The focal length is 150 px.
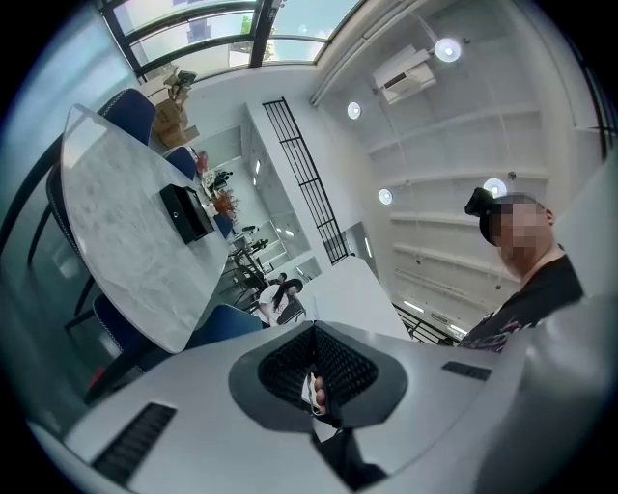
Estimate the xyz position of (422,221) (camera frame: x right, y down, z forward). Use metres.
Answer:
(4.050, -0.976, 4.474)

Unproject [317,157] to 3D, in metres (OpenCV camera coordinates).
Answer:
(0.226, -2.873, 4.183)

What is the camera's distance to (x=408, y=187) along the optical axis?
4.271 meters

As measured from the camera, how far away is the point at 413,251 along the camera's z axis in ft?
17.276

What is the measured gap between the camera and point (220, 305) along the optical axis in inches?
25.49

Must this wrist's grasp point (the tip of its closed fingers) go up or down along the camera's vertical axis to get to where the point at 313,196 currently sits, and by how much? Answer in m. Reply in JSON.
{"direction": "up", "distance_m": 1.709}

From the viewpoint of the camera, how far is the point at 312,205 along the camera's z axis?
4537mm

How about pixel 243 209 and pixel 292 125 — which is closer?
pixel 292 125

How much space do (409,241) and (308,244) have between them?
4187 mm

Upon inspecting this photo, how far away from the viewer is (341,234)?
518.4 cm

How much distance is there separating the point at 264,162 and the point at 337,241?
3.729m

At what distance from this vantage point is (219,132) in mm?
3520

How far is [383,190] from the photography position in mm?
4294

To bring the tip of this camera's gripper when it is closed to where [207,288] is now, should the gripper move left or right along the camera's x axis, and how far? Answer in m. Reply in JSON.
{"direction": "left", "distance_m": 0.383}

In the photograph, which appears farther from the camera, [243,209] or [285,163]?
[243,209]

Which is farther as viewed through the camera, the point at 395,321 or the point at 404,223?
the point at 404,223

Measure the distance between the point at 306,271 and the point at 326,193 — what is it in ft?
9.698

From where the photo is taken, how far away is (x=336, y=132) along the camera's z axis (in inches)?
162.82

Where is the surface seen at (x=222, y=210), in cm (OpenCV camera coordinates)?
(-64.3, -27.8, 96.6)

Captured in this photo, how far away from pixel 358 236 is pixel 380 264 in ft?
5.825

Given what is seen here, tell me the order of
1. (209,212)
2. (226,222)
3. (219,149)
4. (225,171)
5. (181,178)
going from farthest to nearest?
(225,171)
(219,149)
(226,222)
(209,212)
(181,178)

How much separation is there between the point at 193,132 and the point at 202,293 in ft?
16.908

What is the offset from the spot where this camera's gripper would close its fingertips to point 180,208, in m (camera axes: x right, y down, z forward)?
(-0.478, -0.197, 0.307)

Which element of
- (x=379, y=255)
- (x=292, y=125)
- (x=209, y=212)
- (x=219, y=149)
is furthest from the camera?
(x=379, y=255)

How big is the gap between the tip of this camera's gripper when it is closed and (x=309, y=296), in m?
4.014

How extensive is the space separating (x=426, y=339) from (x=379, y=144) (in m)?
6.308

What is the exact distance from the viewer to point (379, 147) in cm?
410.1
